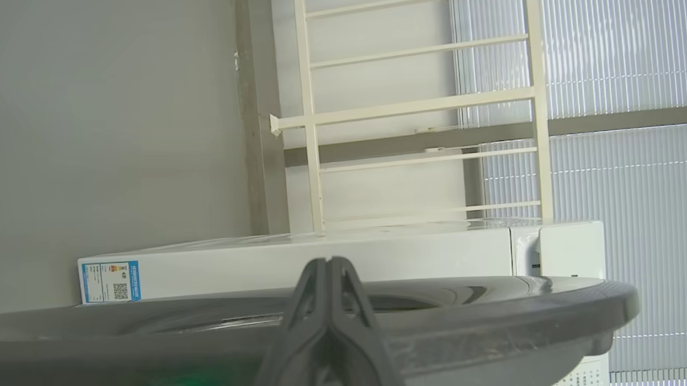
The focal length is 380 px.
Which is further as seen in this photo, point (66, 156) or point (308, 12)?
point (308, 12)

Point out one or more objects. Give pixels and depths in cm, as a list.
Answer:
- pale metal rack [417, 84]: 120.9 cm

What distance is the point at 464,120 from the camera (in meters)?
1.18

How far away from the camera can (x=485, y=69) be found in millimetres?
1170

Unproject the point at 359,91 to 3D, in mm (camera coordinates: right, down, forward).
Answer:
(50, -331, 1245)

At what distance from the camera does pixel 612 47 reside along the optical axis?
1.12 m

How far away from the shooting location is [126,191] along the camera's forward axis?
0.73m

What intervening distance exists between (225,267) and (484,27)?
106.4 centimetres

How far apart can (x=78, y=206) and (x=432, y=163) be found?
0.93 meters

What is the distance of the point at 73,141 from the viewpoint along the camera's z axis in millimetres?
633

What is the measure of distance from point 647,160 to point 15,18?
1.51 metres

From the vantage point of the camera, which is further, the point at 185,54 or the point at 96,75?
the point at 185,54

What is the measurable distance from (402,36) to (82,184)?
99.2 centimetres

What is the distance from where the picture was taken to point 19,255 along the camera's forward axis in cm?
52.1

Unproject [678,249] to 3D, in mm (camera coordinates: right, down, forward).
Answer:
(987, 168, 1099)

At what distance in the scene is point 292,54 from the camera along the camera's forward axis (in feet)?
4.24

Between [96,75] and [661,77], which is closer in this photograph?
[96,75]

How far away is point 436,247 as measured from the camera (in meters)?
0.48
